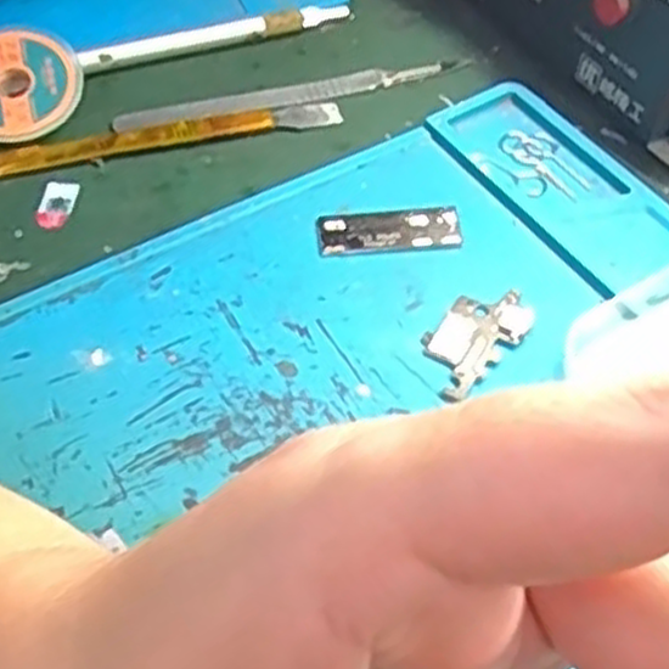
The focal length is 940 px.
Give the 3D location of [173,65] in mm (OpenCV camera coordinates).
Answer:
(-58, -96, 339)

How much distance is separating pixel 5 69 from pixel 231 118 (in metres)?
0.076

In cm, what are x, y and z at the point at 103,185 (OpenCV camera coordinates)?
(-7.5, -4.8, 30.7)

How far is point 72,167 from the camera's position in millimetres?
308

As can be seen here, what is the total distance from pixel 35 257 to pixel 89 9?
12.5cm

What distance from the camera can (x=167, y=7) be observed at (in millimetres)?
357

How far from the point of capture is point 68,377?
259 millimetres

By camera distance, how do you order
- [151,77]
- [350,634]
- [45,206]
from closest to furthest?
[350,634] < [45,206] < [151,77]

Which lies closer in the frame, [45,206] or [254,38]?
[45,206]

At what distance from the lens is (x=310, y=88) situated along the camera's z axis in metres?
0.331

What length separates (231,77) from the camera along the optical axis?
338 mm

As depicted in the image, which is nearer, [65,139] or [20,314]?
[20,314]

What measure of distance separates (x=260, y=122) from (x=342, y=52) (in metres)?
0.050

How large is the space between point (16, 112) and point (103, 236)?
0.057 metres

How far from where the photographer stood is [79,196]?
0.303 meters

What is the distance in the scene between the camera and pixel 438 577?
0.097 metres

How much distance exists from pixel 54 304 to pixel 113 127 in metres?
0.076

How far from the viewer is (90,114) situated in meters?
0.317

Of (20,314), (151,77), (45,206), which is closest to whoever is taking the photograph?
(20,314)

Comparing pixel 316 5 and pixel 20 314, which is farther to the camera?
pixel 316 5

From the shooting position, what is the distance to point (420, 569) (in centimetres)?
9.6

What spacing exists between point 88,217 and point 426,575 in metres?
0.230

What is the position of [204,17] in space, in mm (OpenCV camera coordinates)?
(-48, -117, 351)
